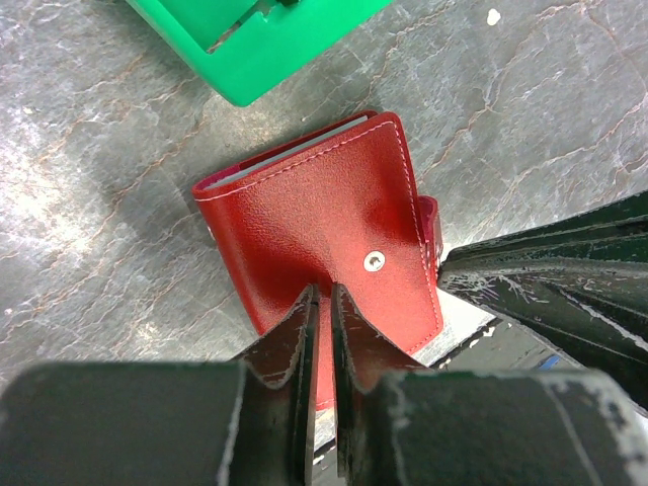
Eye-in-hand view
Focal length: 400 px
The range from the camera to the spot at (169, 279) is 14.0 centimetres.
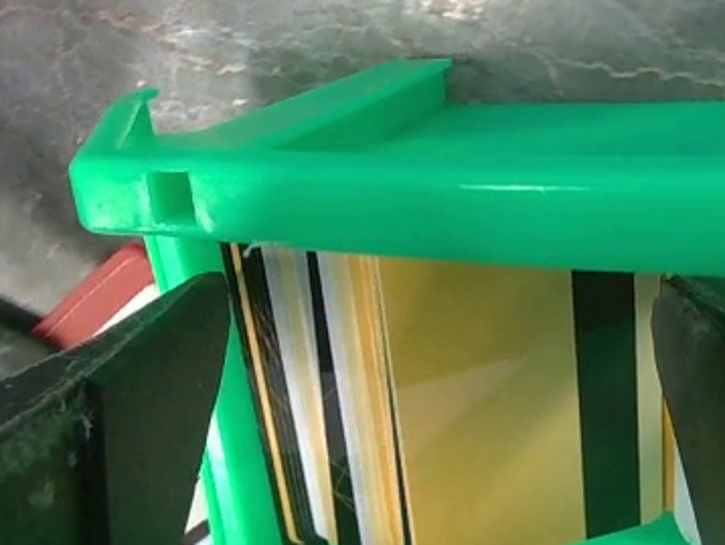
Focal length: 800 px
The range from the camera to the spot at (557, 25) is 14.5 centimetres.
